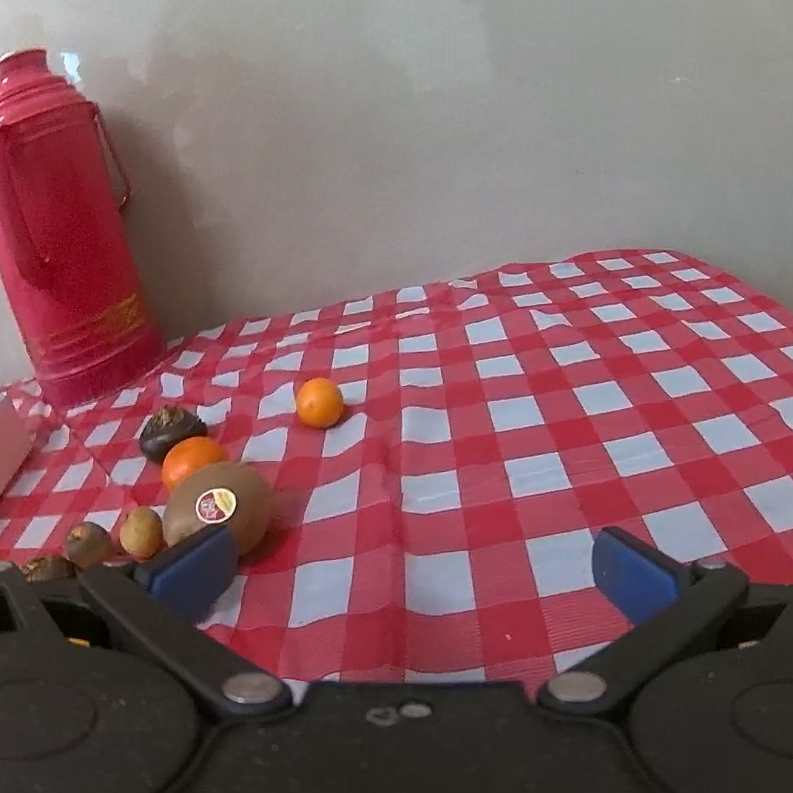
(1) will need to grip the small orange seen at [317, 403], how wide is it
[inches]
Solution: 1.2
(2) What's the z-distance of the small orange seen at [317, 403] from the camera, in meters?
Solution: 0.338
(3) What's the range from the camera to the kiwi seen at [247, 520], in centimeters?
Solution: 24.1
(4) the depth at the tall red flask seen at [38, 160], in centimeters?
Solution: 36.0
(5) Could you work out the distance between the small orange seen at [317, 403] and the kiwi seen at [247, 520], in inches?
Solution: 4.4
